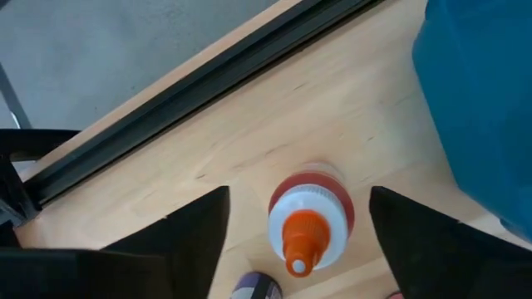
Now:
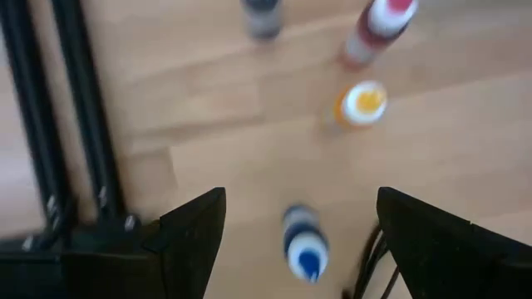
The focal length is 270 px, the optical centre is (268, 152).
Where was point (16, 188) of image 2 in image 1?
out of view
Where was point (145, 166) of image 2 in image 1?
out of view
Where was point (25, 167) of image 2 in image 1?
out of view
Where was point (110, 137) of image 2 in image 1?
out of view
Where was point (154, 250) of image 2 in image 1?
on the gripper
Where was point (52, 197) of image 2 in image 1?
out of view
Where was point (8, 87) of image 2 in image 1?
out of view
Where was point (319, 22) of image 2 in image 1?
[349, 279]
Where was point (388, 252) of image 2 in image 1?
on the gripper
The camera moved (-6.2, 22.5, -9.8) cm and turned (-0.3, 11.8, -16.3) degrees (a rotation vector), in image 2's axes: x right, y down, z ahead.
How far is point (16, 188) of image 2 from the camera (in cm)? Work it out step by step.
Same point in image 1: out of view, so can't triangulate
Estimated depth ≈ 27.6 cm
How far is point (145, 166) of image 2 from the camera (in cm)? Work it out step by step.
Same point in image 1: out of view, so can't triangulate
Estimated depth ≈ 28.0 cm
